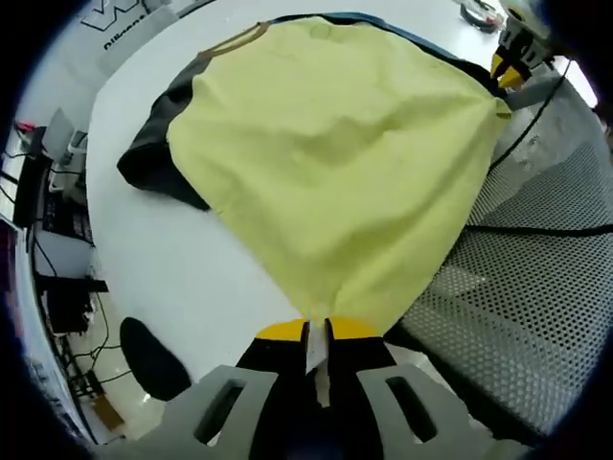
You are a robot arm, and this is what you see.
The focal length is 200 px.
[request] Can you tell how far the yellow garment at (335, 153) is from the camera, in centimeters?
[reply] 14.7
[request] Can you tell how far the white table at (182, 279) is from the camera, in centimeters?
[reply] 14.6
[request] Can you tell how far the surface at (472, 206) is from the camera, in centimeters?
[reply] 13.6
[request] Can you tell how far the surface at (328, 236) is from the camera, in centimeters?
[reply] 12.9
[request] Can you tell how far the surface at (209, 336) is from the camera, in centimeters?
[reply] 13.6
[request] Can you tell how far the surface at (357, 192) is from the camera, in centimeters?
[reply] 14.0
